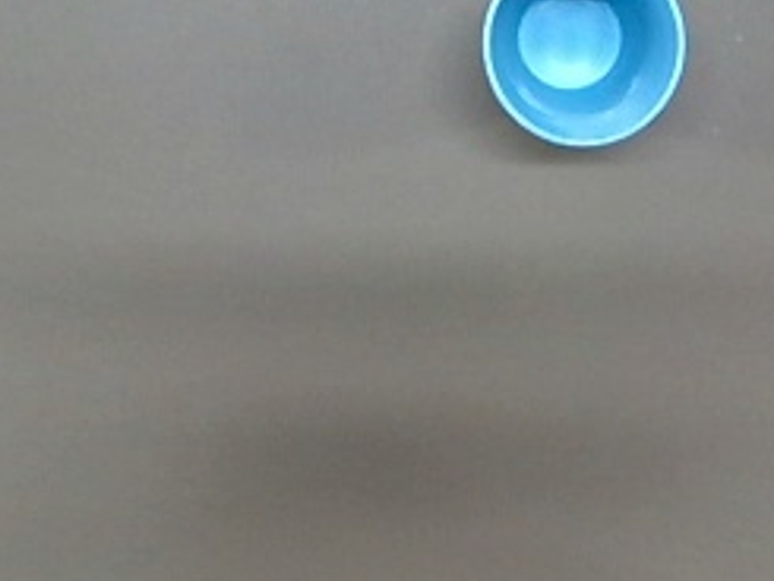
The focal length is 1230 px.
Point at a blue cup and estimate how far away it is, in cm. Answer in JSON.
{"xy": [582, 33], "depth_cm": 58.4}
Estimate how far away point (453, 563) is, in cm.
63.6
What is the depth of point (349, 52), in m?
0.582
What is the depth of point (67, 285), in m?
0.603
